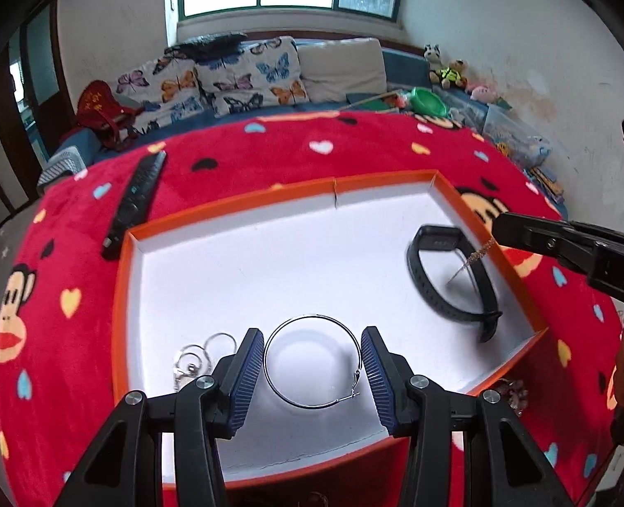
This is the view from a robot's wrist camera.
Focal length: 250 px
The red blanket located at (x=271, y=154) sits 0.29 metres from the camera.
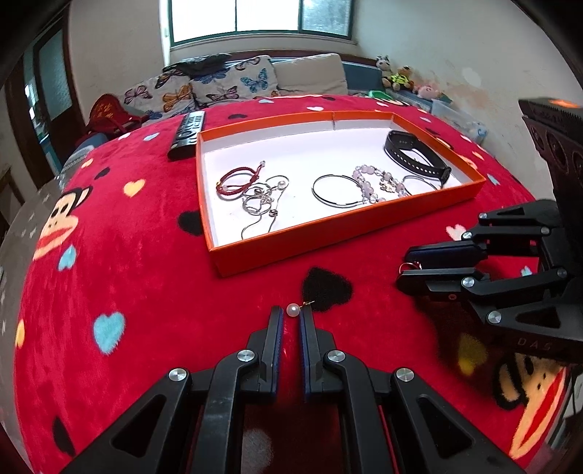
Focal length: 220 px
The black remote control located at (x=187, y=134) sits 0.25 metres from the camera.
